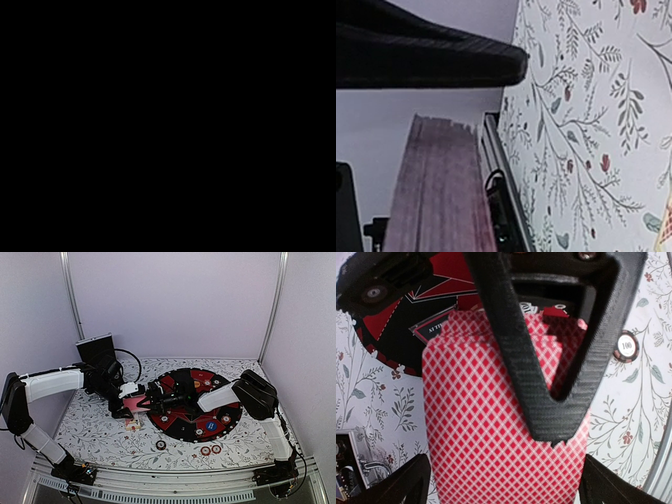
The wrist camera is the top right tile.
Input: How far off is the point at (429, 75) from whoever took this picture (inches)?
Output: 3.5 inches
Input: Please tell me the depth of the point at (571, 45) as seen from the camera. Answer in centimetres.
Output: 33.1 centimetres
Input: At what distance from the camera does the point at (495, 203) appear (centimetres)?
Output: 49.6 centimetres
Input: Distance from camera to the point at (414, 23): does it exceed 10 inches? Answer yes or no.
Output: no
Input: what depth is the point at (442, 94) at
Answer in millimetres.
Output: 581 millimetres
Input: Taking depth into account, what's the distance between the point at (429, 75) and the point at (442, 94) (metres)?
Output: 0.498 metres
